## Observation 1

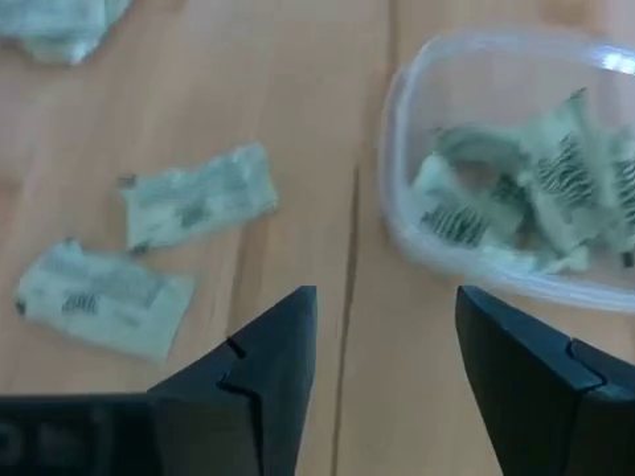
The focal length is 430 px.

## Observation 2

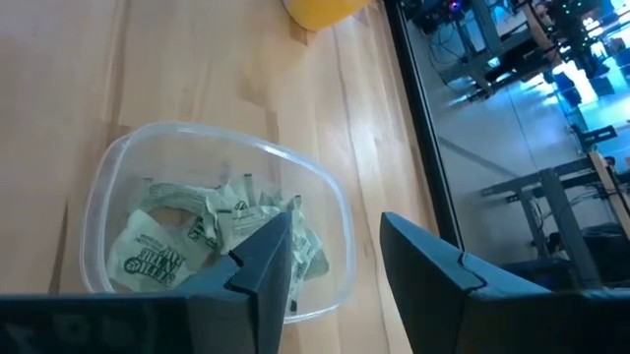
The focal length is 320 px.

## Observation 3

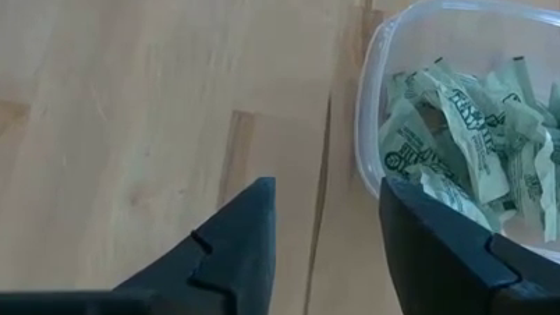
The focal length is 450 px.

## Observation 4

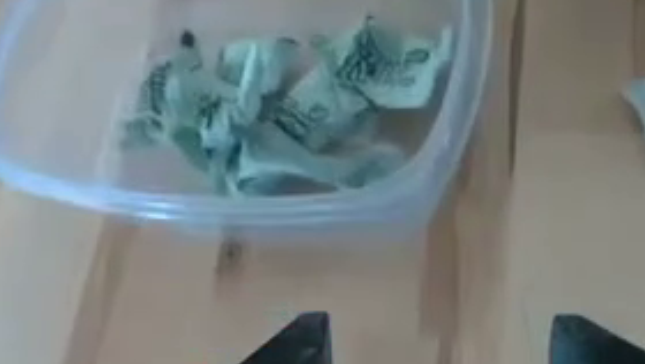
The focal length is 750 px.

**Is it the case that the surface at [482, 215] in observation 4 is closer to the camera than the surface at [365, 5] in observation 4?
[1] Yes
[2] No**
1

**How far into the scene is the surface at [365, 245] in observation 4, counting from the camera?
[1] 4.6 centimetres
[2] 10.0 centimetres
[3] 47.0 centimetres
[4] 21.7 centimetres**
4

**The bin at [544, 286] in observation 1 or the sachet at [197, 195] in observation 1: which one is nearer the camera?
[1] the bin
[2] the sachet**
1

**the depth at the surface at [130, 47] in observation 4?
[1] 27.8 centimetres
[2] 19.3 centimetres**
1

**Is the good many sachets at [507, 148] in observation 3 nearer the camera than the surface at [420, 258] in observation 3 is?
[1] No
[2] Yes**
1

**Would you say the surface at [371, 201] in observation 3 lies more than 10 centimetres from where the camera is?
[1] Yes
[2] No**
1

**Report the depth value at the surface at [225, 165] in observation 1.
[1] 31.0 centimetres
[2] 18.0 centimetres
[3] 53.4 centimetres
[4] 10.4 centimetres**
2

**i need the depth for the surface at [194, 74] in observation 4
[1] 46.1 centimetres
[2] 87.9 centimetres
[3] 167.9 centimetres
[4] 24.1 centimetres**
4

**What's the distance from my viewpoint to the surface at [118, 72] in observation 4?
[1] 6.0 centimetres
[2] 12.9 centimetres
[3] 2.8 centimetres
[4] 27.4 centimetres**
4

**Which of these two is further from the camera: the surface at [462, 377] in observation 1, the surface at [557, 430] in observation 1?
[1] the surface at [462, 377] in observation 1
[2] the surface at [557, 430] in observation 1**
1

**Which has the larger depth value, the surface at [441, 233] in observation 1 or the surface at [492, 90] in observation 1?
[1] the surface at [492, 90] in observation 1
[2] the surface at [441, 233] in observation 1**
1

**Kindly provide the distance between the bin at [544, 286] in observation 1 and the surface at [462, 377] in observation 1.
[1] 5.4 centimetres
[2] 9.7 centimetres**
1

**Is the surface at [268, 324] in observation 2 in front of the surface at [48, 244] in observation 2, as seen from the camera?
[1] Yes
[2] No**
1

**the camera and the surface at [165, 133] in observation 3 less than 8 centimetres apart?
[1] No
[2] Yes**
1

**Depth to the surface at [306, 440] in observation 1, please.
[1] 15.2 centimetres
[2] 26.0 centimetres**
1

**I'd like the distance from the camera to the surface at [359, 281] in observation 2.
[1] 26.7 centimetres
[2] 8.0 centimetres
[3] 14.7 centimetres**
1

